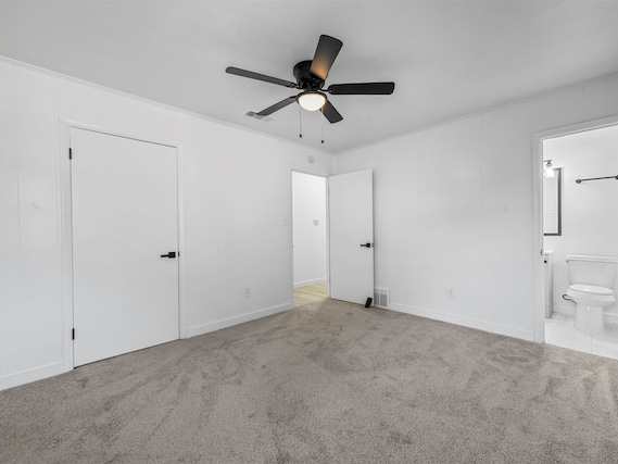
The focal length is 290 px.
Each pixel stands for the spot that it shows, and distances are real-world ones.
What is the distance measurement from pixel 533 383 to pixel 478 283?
1339mm

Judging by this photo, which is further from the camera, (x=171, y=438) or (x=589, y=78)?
(x=589, y=78)

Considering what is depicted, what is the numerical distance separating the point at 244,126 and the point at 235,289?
2073 millimetres

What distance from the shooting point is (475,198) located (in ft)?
11.0

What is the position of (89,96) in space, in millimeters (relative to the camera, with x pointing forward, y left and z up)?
(2730, 1974, 1228)

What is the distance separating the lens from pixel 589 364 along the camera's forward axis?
240 cm

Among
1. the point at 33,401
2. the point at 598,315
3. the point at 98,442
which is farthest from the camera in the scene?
the point at 598,315

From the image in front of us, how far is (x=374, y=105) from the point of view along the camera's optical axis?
3.11 metres

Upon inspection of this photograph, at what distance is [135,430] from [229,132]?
308cm

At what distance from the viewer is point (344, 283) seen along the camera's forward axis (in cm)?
472

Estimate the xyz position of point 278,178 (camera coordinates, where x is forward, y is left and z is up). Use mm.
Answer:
(4199, 423, 763)

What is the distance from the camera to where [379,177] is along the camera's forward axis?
4.34 metres

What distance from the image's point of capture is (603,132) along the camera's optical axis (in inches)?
139

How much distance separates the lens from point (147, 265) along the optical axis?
120 inches

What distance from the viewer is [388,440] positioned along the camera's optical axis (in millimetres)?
1624

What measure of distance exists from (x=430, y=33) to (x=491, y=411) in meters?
2.55

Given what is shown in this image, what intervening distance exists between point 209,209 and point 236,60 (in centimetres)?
170

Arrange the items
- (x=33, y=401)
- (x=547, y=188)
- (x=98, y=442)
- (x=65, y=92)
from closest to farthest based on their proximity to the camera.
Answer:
1. (x=98, y=442)
2. (x=33, y=401)
3. (x=65, y=92)
4. (x=547, y=188)

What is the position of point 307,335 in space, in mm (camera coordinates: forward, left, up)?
(3269, 2, -1155)

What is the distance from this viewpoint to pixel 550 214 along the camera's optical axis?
12.9 ft

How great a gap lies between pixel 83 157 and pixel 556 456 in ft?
13.0

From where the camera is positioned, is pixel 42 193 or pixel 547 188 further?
pixel 547 188

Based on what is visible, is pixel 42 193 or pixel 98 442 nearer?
pixel 98 442
